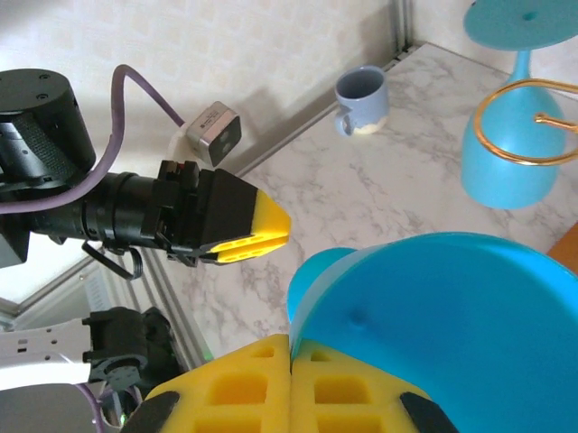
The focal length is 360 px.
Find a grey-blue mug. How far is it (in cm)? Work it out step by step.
Pixel: (362, 87)
Edge pixels: (362, 66), (362, 133)
Span in the image = 133 - 66 = 67 px
Actual span ≈ 11.8 cm
Depth = focal length × actual span / span in the image = 360 × 11.8 / 67 = 63.4 cm
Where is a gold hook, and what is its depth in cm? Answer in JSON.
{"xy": [540, 117], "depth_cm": 18.1}
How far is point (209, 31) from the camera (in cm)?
58.3
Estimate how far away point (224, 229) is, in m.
0.25
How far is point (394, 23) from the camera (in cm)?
77.5
